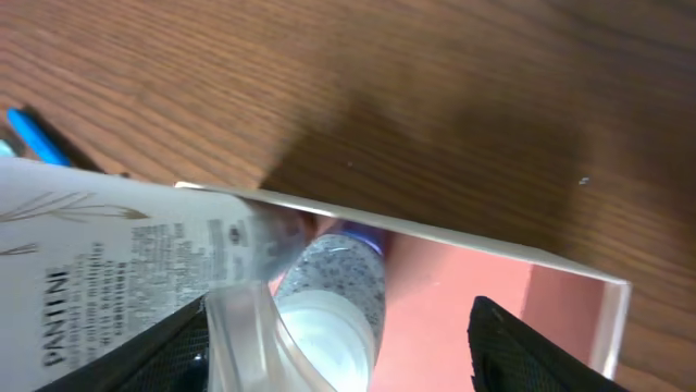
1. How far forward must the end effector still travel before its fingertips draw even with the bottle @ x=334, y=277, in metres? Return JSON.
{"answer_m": 0.044}
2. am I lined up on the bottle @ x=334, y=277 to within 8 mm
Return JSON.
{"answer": false}
